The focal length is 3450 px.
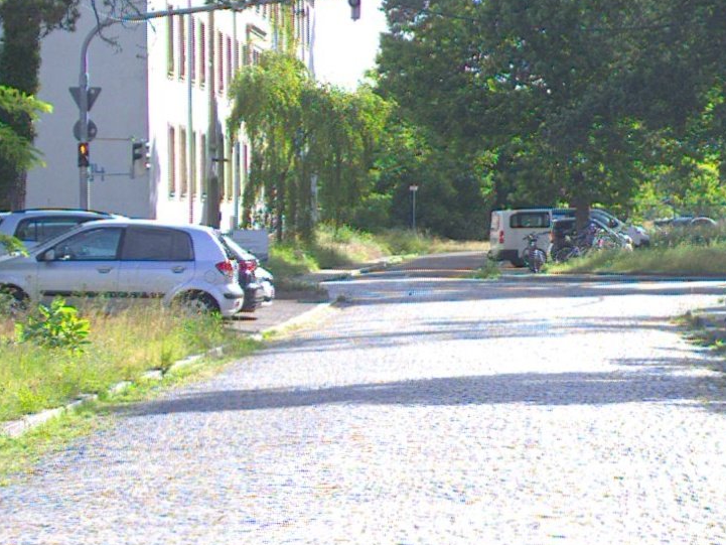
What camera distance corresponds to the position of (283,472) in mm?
20813

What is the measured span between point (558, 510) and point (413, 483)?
5.24ft

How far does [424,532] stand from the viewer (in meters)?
16.6

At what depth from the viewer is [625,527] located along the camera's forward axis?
17141 millimetres

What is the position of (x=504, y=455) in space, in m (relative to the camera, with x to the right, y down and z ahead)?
(0.90, 1.16, 21.93)

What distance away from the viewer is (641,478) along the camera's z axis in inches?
799

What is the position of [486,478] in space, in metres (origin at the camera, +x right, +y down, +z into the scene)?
(0.71, 1.18, 19.99)

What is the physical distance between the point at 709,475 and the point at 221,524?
4472 millimetres

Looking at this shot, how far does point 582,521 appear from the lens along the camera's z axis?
57.4 feet

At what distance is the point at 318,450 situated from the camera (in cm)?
2274

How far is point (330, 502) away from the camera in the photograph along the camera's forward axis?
1873cm

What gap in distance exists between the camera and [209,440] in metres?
24.1

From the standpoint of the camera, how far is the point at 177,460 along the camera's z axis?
883 inches

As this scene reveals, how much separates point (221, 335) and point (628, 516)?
843 inches

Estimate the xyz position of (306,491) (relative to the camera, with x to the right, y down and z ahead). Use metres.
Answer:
(-0.31, 1.21, 19.29)

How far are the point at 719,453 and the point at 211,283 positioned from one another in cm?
2317
